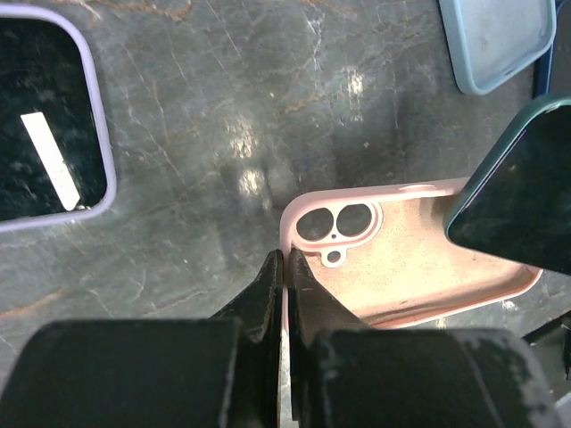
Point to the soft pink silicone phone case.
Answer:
(401,268)

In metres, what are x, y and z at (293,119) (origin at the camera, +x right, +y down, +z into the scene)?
(0.002, -0.049, 0.177)

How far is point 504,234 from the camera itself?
14.5 centimetres

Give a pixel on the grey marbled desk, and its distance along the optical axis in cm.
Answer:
[224, 107], 16.1 cm

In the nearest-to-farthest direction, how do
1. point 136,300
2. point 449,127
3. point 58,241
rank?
point 58,241 → point 136,300 → point 449,127

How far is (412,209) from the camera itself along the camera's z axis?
158mm

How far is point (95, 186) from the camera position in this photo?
138mm

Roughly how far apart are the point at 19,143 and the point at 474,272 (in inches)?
8.53

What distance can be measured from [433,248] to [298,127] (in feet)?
0.297

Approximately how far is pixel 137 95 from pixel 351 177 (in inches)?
4.64

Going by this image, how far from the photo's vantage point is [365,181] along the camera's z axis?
0.207m

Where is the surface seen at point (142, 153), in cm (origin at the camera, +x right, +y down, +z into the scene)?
(-6.5, -2.7, 15.3)

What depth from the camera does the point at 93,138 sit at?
0.436 feet

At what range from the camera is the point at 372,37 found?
182 millimetres

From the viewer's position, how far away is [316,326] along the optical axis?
0.074m

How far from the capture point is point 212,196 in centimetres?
17.1

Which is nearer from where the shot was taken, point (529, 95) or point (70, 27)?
point (70, 27)

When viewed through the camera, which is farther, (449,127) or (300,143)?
(449,127)

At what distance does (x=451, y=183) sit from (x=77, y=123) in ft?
0.500
